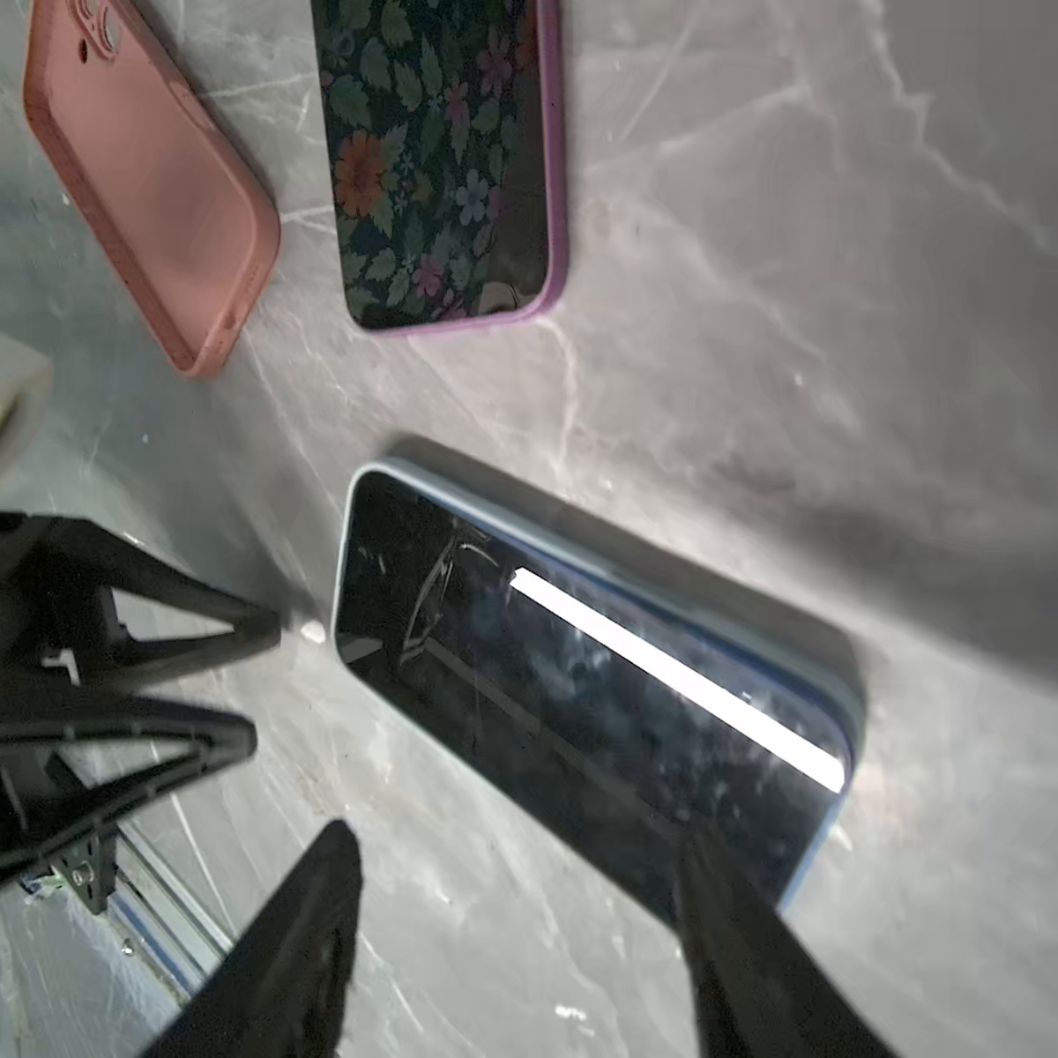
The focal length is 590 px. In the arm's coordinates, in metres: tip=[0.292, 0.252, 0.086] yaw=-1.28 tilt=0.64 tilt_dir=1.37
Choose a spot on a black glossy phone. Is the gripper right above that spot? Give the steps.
Black glossy phone: at (626, 696)
Spot straight below the gripper: (639, 689)
Gap right in the image ≈ -0.003 m
Gap up in the image ≈ -0.002 m
Image right, in the arm's axes = (cos(yaw), sin(yaw)) = (cos(-1.28), sin(-1.28)) = (0.287, -0.958)
Image up, in the arm's axes = (-sin(yaw), cos(yaw)) = (0.958, 0.287)
Move = gap right × image right + gap up × image up = -0.003 × (0.287, -0.958) + (-0.002) × (0.958, 0.287) = (-0.003, 0.002) m
Target = tip + move = (0.292, 0.252) + (-0.003, 0.002) = (0.289, 0.254) m
Distance to move = √((-0.003)² + 0.002²) = 0.004 m
Lined up (within 0.02 m)? 0.004 < 0.02, so yes
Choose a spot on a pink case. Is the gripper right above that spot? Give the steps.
Pink case: at (174, 204)
Spot straight below the gripper: (639, 689)
Gap right in the image ≈ -0.186 m
Gap up in the image ≈ 0.133 m
Image right, in the arm's axes = (cos(yaw), sin(yaw)) = (cos(-1.28), sin(-1.28)) = (0.287, -0.958)
Image up, in the arm's axes = (-sin(yaw), cos(yaw)) = (0.958, 0.287)
Move = gap right × image right + gap up × image up = -0.186 × (0.287, -0.958) + 0.133 × (0.958, 0.287) = (0.074, 0.216) m
Target = tip + move = (0.292, 0.252) + (0.074, 0.216) = (0.366, 0.468) m
Distance to move = √(0.074² + 0.216²) = 0.228 m
Lined up (within 0.02 m)? 0.228 ≥ 0.02, so no
